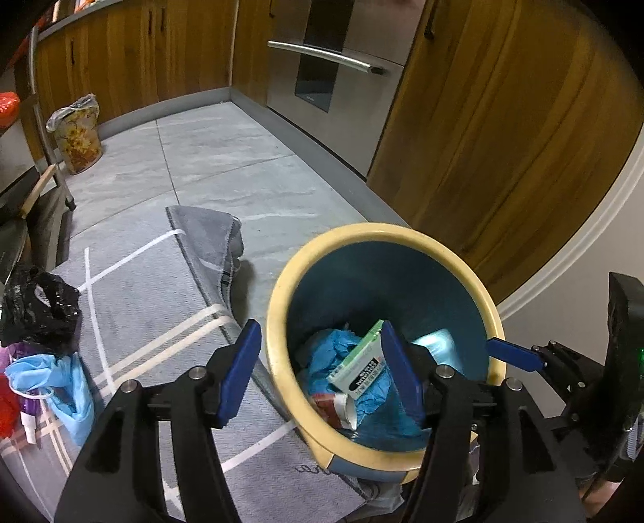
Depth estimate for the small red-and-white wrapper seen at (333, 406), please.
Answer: 0.308 metres.
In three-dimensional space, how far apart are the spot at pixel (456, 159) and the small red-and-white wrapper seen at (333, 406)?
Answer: 0.472 metres.
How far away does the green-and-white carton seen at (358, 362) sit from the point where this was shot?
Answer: 0.349 metres.
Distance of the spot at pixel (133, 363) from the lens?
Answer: 0.171 metres.
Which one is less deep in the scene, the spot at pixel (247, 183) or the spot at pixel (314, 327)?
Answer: The spot at pixel (314, 327).
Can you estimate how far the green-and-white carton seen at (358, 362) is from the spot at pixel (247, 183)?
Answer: 0.595 metres.
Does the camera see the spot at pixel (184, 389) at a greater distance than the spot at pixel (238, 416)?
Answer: No.
